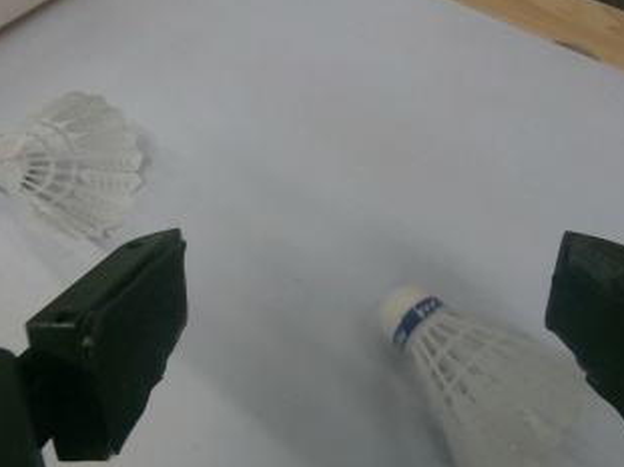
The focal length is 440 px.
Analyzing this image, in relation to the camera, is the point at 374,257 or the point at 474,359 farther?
the point at 374,257

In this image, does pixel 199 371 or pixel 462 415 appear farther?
pixel 199 371

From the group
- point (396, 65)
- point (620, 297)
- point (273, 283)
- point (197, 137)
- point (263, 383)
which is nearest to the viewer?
point (620, 297)

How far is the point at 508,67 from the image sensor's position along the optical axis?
268 mm

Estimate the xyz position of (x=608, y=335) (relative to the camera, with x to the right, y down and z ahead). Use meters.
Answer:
(0.052, 0.018, 0.075)

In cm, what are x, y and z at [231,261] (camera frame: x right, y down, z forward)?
(-3.7, 1.3, 20.6)

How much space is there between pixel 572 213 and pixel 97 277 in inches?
8.73

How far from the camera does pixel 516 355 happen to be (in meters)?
0.138

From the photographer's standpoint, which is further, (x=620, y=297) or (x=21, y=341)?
(x=21, y=341)

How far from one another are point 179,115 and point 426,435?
206 millimetres

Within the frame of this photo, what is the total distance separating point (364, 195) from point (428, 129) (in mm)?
59

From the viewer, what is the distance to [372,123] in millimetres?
246

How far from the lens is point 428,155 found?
9.24 inches

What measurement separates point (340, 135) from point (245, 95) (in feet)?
0.205

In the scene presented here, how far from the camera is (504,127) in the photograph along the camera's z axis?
244 millimetres

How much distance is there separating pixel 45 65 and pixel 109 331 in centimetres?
27.0

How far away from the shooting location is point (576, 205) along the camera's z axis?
0.718ft

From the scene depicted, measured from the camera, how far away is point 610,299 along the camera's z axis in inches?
2.91

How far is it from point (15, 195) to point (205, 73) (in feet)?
0.405

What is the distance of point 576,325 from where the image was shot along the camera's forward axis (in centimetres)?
8.3

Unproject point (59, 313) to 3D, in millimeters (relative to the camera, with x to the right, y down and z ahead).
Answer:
(-36, 11, 63)

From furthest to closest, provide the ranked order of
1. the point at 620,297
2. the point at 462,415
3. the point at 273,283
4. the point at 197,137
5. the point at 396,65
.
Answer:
the point at 396,65 → the point at 197,137 → the point at 273,283 → the point at 462,415 → the point at 620,297

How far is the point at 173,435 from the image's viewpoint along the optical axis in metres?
0.171
